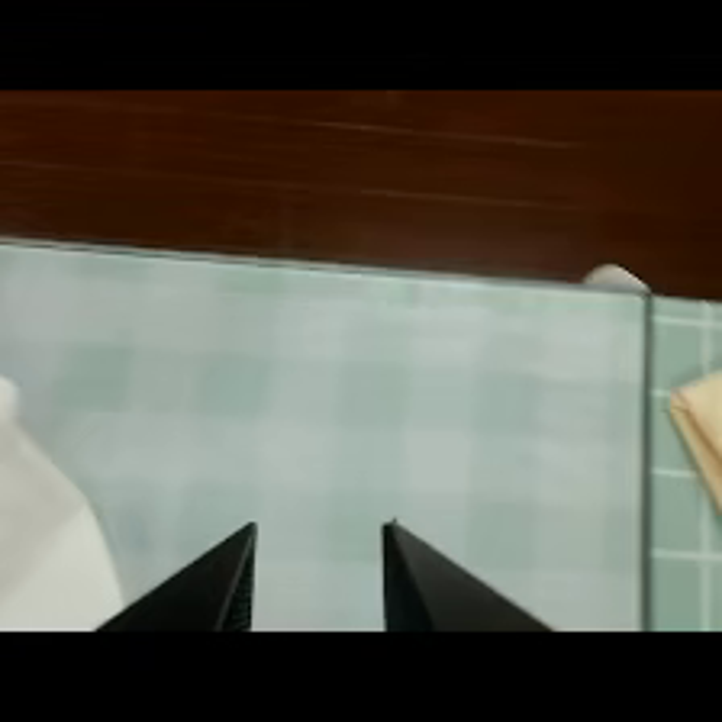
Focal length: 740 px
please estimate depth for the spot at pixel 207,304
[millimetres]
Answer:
~439 mm.
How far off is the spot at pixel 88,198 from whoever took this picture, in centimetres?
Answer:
~122.5 cm.
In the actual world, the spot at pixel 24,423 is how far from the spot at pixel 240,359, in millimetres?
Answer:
~126 mm.
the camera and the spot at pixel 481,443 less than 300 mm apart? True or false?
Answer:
False.
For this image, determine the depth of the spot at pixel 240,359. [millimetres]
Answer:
~435 mm.
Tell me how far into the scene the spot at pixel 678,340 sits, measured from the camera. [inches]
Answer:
~18.4 in.
